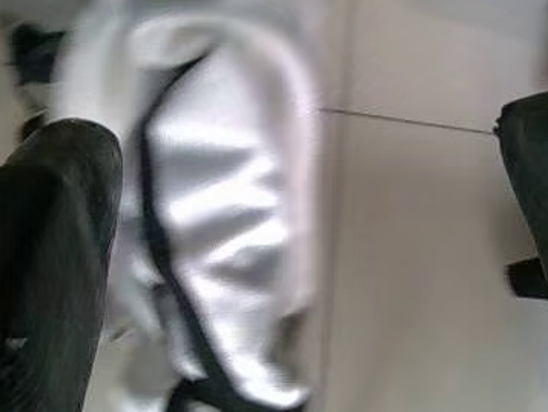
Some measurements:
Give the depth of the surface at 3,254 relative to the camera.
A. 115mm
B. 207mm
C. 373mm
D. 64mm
D
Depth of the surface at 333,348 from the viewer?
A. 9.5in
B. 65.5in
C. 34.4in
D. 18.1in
C
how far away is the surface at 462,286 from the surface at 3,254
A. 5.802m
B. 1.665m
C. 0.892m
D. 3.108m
C
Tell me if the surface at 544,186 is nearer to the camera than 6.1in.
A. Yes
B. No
A
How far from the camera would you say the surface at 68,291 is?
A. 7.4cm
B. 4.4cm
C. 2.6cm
A
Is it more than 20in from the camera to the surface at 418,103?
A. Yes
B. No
A
